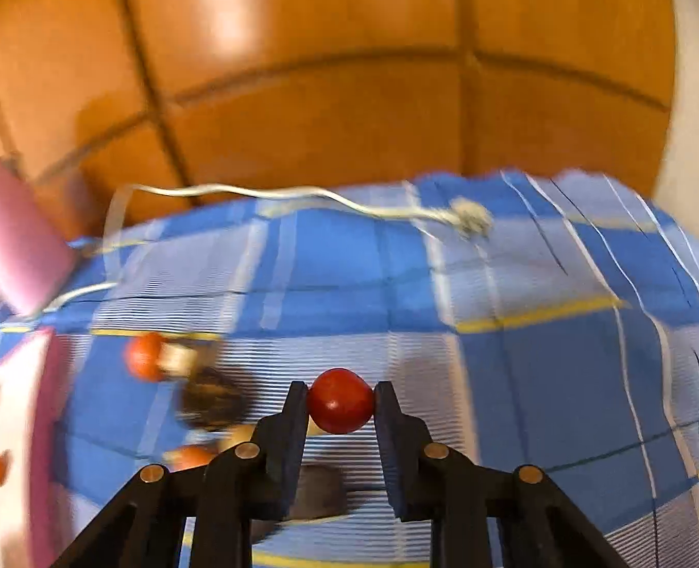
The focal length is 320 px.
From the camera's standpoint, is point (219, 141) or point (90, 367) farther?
point (219, 141)

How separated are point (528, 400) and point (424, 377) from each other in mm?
70

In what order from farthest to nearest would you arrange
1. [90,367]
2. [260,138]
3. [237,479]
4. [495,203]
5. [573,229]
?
1. [260,138]
2. [495,203]
3. [573,229]
4. [90,367]
5. [237,479]

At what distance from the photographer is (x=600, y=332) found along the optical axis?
18.4 cm

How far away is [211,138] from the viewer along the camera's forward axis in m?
0.357

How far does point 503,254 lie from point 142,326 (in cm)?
32.6

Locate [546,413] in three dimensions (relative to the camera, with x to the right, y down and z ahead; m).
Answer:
(0.123, 0.077, 0.156)

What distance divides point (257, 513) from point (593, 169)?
0.539m

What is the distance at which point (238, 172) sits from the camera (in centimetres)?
39.0

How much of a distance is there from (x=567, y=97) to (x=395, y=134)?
248mm

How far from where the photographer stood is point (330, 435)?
0.558ft

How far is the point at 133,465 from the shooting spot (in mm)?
154

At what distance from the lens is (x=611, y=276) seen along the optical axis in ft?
0.747

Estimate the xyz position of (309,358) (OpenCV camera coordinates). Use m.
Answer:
(-0.027, 0.051, 0.211)

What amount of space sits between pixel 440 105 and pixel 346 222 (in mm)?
195

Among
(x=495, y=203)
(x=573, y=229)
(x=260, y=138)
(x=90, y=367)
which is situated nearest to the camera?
(x=90, y=367)

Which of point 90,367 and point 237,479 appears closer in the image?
point 237,479

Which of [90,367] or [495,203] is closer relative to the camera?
[90,367]

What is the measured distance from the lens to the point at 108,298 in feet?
0.945

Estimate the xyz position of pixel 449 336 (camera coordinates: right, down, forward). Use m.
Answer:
(0.070, 0.036, 0.209)

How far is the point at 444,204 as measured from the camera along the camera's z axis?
32.9 centimetres

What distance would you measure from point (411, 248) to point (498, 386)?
0.127m

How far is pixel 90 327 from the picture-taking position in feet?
0.845
